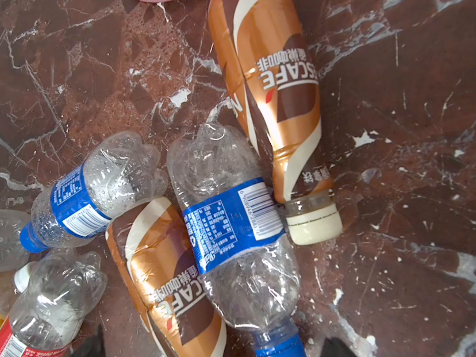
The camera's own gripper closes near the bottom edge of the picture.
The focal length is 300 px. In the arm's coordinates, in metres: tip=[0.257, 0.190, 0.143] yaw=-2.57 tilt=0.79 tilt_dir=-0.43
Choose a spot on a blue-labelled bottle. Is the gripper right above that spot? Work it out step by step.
Blue-labelled bottle: at (238, 237)
Going straight down, the gripper lands at: (287, 292)
Gap right in the image ~ -0.026 m
Gap up in the image ~ 0.032 m
Image right, in the arm's axes = (cos(yaw), sin(yaw)) = (cos(-2.57), sin(-2.57)) = (-0.841, -0.541)
Image up, in the arm's axes = (-sin(yaw), cos(yaw)) = (0.541, -0.841)
Move = gap right * image right + gap up * image up = -0.026 * (-0.841, -0.541) + 0.032 * (0.541, -0.841) = (0.039, -0.013) m
Target = tip + move = (0.257, 0.190) + (0.039, -0.013) = (0.296, 0.177) m
Length of the move = sqrt(0.039**2 + (-0.013)**2) = 0.041 m
Lined up (within 0.02 m)? 0.041 >= 0.02, so no
